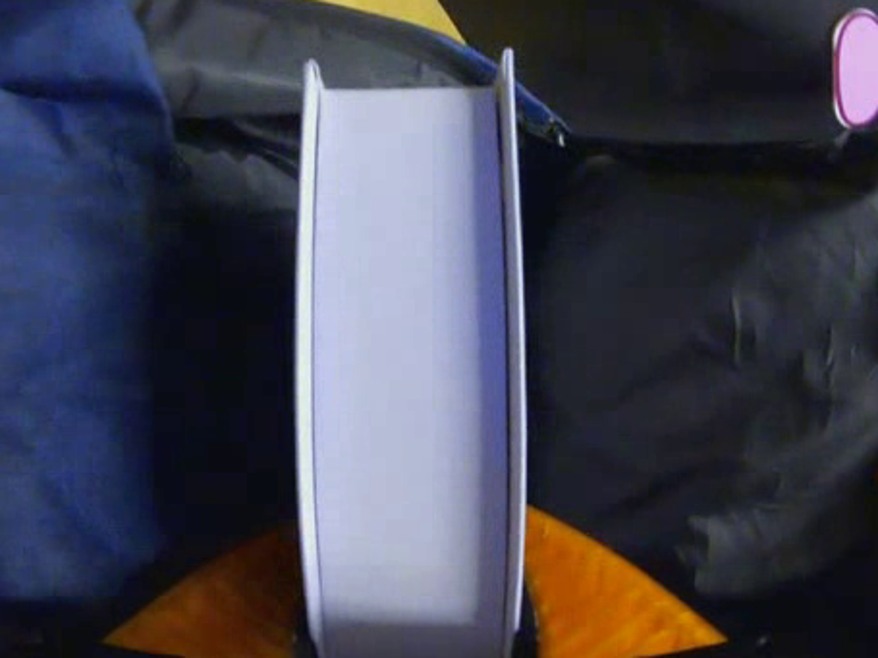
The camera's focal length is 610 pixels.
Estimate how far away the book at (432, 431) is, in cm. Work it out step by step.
True span ≈ 4.0 cm
Edge pixels: (298, 433), (526, 430)
Apparent span = √((526 - 298)² + (433 - 430)²) = 228 px
Depth = focal length · true span / apparent span = 610 · 4.0 / 228 = 10.7 cm
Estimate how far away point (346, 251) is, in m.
0.109
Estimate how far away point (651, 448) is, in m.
0.188
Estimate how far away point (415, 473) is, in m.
0.102
